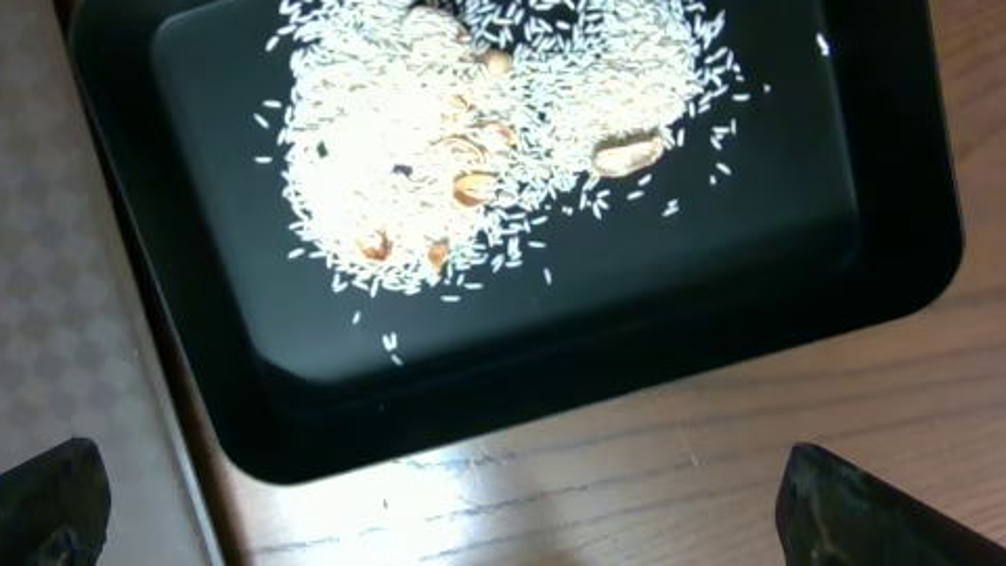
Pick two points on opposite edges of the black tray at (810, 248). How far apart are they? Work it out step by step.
Actual size ≈ 27.4 cm
Opposite edges: (137, 241), (926, 21)
Size in the image = sqrt((926 - 137)^2 + (241 - 21)^2) = 819 px
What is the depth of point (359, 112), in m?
0.26
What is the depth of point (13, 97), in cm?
25.8
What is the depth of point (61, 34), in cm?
25.4
